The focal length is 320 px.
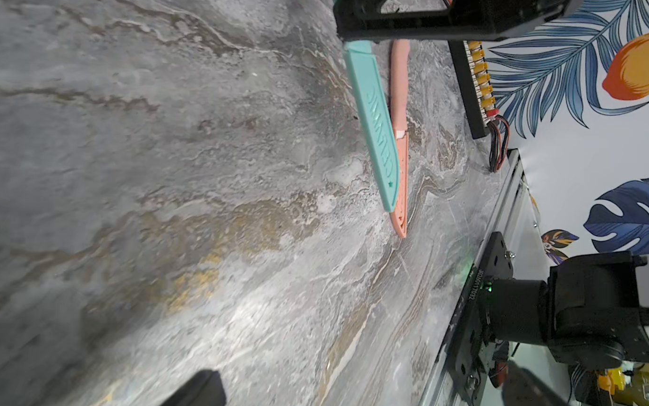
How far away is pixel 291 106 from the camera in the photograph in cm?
19.5

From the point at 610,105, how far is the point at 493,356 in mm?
386

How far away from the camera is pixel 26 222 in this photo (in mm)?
118

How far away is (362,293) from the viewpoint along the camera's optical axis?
0.219m

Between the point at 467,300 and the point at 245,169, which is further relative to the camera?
the point at 467,300

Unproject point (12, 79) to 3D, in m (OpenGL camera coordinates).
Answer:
(-0.101, 0.038, -0.119)

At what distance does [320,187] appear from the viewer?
0.666ft

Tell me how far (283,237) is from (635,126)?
0.541m

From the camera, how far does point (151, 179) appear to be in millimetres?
142

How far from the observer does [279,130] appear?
0.187 meters

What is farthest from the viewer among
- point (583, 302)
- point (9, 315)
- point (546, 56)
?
point (546, 56)

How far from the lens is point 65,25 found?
0.130 metres

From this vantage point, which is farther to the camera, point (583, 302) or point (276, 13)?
point (583, 302)

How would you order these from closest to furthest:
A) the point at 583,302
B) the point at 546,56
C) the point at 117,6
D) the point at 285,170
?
the point at 117,6, the point at 285,170, the point at 583,302, the point at 546,56

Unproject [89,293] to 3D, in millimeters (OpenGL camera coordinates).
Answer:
(-83, -31, -126)

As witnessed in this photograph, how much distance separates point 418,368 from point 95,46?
0.910ft

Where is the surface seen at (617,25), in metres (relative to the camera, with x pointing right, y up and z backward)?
(0.388, 0.220, -0.375)

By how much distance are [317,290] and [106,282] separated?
102mm

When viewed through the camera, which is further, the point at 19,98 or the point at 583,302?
the point at 583,302

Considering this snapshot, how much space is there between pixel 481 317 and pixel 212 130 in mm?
309

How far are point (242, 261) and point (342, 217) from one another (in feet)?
0.246

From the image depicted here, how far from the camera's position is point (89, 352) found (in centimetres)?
12.4

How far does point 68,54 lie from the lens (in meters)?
0.129
